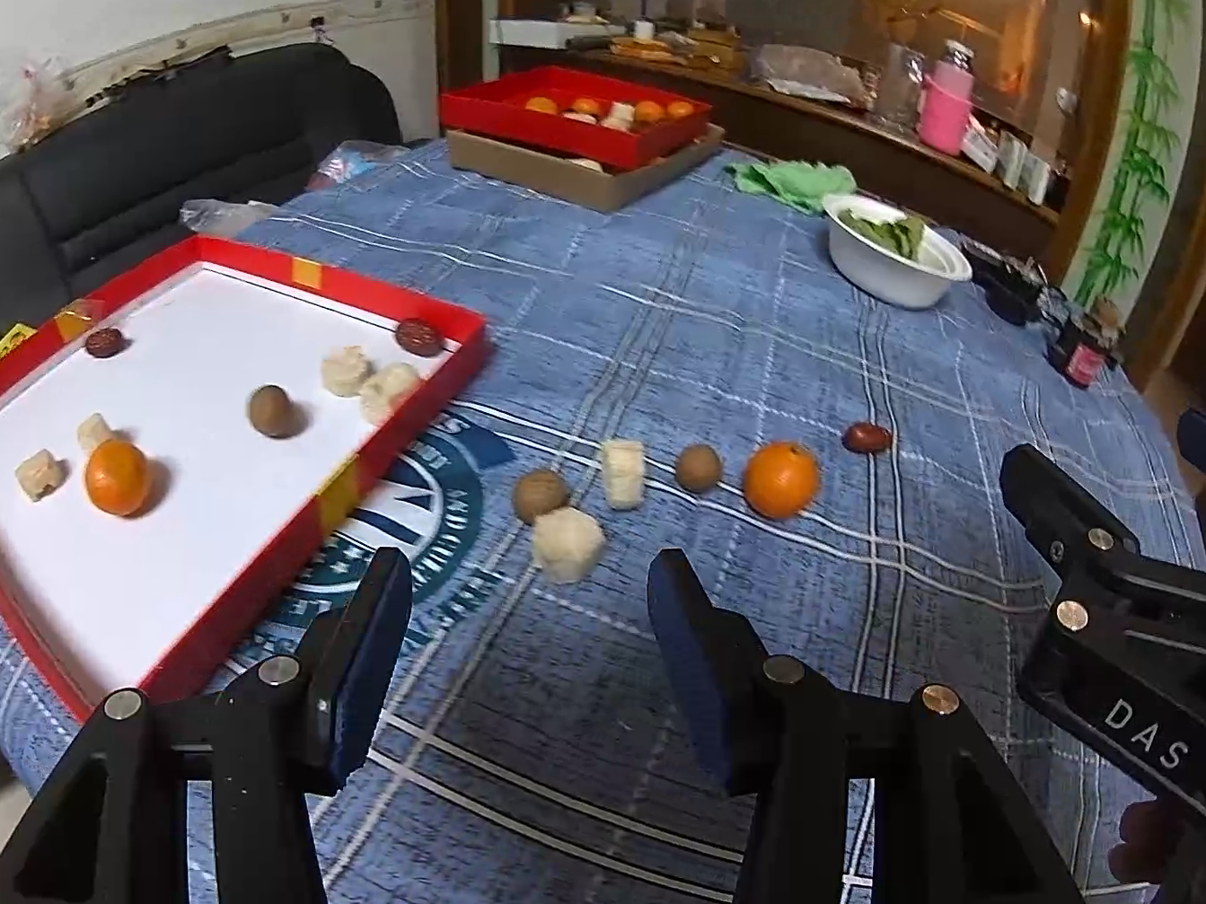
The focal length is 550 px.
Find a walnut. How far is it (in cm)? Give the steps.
Position in the image: (540, 495)
Endpoints: (513, 507), (563, 480)
Span in pixels = √((563 - 513)² + (507 - 480)²) = 57 px
Real span ≈ 2.3 cm
Depth = focal length · real span / span in pixels = 550 · 2.3 / 57 = 22.2 cm
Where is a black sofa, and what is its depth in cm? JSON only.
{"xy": [68, 208], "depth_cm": 77.2}
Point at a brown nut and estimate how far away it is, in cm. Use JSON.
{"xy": [270, 410], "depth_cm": 23.6}
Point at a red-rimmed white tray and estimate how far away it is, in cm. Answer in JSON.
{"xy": [356, 487], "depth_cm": 22.0}
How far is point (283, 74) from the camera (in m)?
1.024
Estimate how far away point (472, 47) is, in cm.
127.6
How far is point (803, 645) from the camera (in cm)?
18.3
